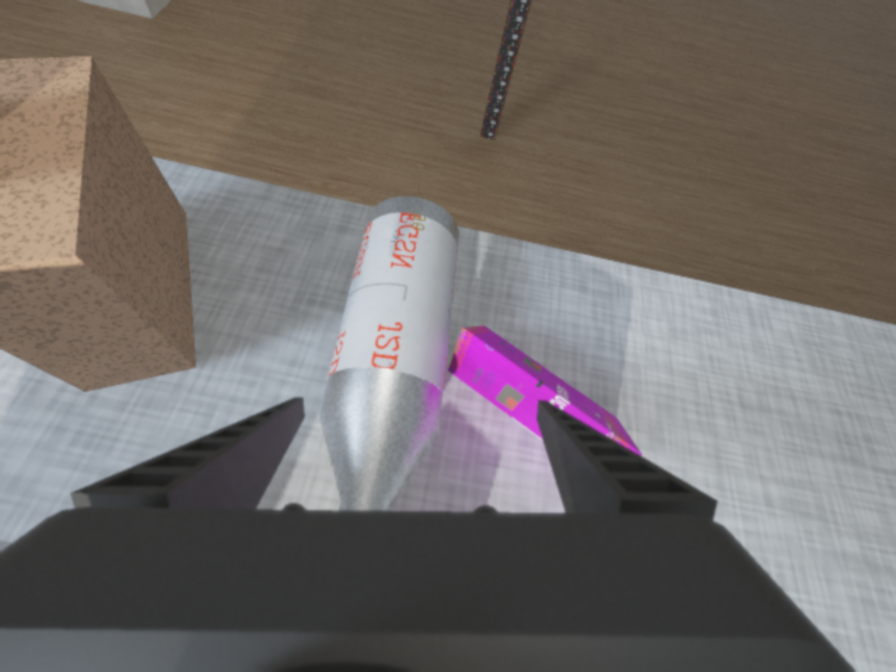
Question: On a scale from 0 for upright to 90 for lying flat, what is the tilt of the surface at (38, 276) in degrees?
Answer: 0

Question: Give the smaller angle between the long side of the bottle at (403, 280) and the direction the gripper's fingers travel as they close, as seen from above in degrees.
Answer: 85

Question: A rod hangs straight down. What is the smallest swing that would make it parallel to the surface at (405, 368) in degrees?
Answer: 73

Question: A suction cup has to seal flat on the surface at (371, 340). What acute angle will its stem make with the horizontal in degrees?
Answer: 73

